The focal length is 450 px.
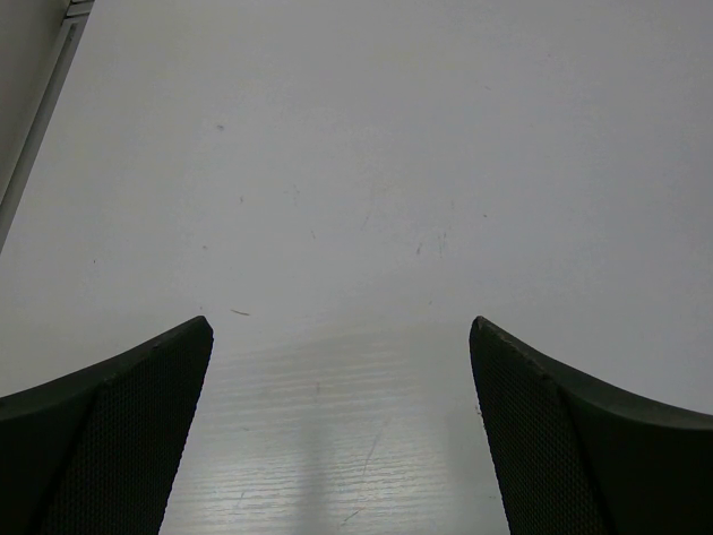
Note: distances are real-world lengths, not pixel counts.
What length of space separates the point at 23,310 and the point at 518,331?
0.308m

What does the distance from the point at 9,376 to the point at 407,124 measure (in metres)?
0.307

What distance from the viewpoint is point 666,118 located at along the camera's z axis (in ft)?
1.015

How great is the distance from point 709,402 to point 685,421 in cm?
19.9

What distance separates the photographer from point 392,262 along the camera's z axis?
0.273 m

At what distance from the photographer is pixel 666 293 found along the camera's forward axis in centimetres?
24.3

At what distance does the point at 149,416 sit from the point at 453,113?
0.301 metres

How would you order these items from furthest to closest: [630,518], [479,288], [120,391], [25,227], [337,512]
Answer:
[25,227]
[479,288]
[337,512]
[120,391]
[630,518]

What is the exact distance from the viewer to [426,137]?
0.325 metres

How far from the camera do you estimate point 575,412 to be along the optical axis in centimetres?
7.6

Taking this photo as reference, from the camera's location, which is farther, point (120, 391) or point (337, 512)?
point (337, 512)

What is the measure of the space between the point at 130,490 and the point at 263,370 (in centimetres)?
15.1

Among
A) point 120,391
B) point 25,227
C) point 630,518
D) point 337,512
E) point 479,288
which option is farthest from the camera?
point 25,227

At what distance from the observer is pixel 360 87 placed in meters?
0.362

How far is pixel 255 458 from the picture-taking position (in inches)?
8.72

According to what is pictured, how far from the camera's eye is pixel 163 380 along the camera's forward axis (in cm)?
11.0

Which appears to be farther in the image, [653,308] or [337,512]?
[653,308]

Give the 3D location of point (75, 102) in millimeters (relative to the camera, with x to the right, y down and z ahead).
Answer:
(-254, -149, 398)

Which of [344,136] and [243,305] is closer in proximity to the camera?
[243,305]

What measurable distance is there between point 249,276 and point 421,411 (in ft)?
0.433

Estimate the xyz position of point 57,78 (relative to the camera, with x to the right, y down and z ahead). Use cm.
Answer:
(-30.8, -19.5, 45.4)

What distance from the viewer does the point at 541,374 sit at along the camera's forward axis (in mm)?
93

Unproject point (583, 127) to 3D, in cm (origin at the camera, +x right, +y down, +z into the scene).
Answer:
(16.0, -9.9, 31.3)
